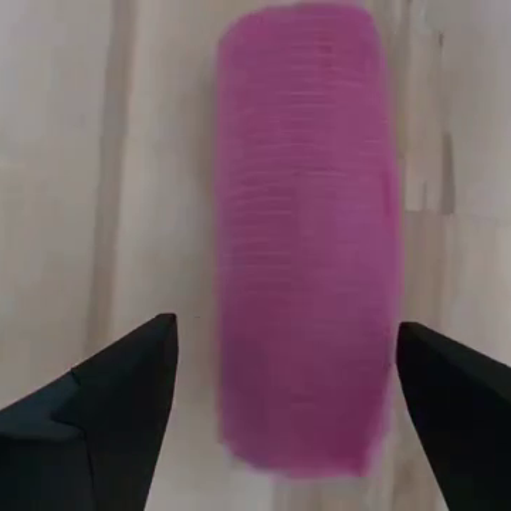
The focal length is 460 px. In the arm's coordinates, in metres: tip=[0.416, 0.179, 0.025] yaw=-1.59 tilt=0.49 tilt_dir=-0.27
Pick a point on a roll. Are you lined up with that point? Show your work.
Roll: at (305, 229)
Where the gripper would land: (292, 336)
Gap right in the picture ≈ 0.002 m
Gap up in the picture ≈ 0.024 m
Picture right, in the arm's axes = (cos(yaw), sin(yaw)) = (cos(-1.59), sin(-1.59)) = (-0.019, -1.000)
Picture up, in the arm's axes = (-sin(yaw), cos(yaw)) = (1.000, -0.019)
Move = gap right · picture right + gap up · picture up = 0.002 · (-0.019, -1.000) + 0.024 · (1.000, -0.019) = (0.024, -0.002) m
New position = tip + move = (0.416, 0.179) + (0.024, -0.002) = (0.440, 0.177) m
Distance to move = √(0.024² + (-0.002)²) = 0.024 m
Lined up (within 0.02 m)? 0.024 ≥ 0.02, so no
